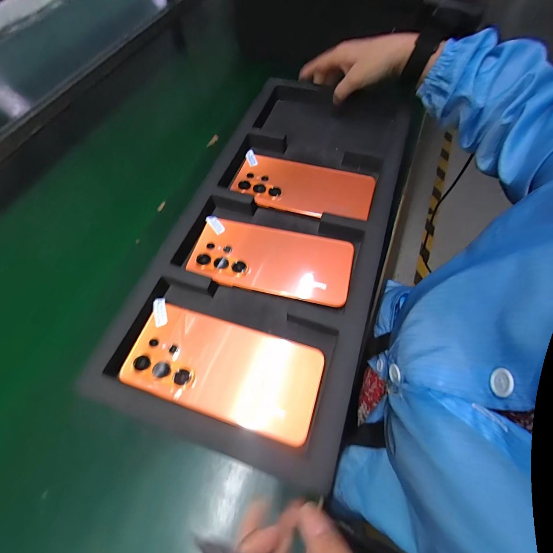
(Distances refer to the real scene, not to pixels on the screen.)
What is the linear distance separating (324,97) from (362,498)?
0.593m

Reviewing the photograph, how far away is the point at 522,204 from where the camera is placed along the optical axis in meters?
0.243

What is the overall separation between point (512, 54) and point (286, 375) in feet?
1.395

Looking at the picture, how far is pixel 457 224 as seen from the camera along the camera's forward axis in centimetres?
121.2

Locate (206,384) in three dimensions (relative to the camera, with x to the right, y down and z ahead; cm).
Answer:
(-6.0, 9.3, 25.1)

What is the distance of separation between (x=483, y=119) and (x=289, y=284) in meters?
0.305

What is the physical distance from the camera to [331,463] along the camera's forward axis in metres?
0.219

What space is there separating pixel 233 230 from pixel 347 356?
0.597ft

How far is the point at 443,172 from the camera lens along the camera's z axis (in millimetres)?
1542

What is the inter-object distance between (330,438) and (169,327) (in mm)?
171

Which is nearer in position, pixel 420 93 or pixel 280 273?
pixel 280 273

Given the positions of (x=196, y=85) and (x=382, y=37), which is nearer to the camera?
(x=382, y=37)

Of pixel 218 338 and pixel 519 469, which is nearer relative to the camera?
pixel 519 469

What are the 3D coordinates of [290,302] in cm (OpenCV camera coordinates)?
(1.4, 2.6, 28.9)

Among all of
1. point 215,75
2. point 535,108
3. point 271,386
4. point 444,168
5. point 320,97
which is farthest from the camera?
point 444,168

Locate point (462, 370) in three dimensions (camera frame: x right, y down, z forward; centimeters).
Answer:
(15.7, 7.9, 24.5)

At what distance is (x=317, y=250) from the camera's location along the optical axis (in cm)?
31.6

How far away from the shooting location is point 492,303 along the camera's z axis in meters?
0.237

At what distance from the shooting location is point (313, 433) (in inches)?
9.09

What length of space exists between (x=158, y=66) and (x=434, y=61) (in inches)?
56.17

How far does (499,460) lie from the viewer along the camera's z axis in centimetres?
19.1

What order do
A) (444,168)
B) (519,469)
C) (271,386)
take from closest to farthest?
(519,469), (271,386), (444,168)

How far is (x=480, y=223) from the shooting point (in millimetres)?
1193
